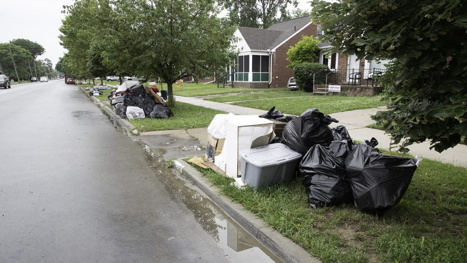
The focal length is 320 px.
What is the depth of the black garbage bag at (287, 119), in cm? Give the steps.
Opposite edges: (275, 119), (296, 118)
Real size ~ 35.5 cm
Size in the image = sqrt((296 - 275)**2 + (119 - 118)**2) = 21 px
Depth = focal length * real size / size in the image = 320 * 35.5 / 21 = 541.0 cm
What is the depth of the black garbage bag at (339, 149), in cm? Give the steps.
Opposite edges: (351, 139), (337, 157)
Real size ~ 28.4 cm
Size in the image = sqrt((351 - 337)**2 + (157 - 139)**2) = 23 px
Depth = focal length * real size / size in the image = 320 * 28.4 / 23 = 395.1 cm
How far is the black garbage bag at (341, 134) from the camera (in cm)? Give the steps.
Opposite edges: (331, 128), (352, 140)
Real size ~ 36.6 cm
Size in the image = sqrt((352 - 331)**2 + (140 - 128)**2) = 24 px
Depth = focal length * real size / size in the image = 320 * 36.6 / 24 = 488.0 cm
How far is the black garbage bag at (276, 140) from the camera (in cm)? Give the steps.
Opposite edges: (270, 142), (285, 142)
Real size ~ 24.0 cm
Size in the image = 285 - 270 = 15 px
Depth = focal length * real size / size in the image = 320 * 24.0 / 15 = 512.0 cm
